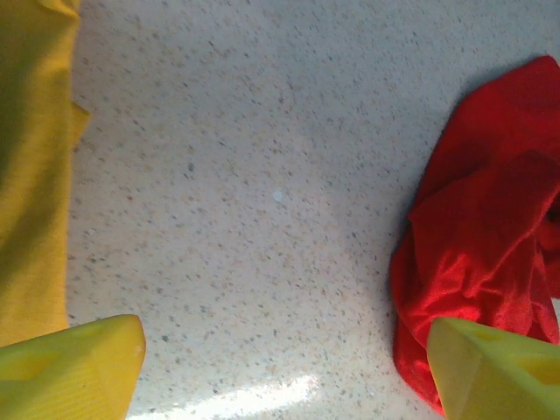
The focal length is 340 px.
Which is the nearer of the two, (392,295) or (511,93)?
(392,295)

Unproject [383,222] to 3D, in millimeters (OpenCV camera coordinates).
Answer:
(87, 11, 286)

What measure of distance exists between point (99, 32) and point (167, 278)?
15.0cm

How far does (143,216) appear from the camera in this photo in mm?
201

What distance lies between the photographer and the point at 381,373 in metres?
0.273

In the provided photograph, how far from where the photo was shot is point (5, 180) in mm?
131

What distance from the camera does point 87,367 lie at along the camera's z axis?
0.069 meters

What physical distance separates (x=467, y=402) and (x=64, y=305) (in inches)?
6.15

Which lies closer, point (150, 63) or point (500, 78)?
point (150, 63)

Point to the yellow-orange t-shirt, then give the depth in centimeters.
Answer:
(30,175), 13.6 centimeters

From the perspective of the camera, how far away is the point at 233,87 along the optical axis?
23.3 cm

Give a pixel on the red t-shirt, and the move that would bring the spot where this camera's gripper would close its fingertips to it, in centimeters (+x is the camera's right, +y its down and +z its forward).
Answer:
(481, 245), offset (14.1, -0.9, 14.6)

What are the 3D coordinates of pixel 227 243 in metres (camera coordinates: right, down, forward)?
(-0.034, 0.022, 0.223)

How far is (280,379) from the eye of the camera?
233mm

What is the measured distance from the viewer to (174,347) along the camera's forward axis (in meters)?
0.203

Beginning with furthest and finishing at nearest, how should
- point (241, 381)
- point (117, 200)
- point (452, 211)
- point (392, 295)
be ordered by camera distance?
point (392, 295), point (452, 211), point (241, 381), point (117, 200)

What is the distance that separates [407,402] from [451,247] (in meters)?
0.143

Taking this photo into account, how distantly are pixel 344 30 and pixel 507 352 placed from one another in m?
0.279

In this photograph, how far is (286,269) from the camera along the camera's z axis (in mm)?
241
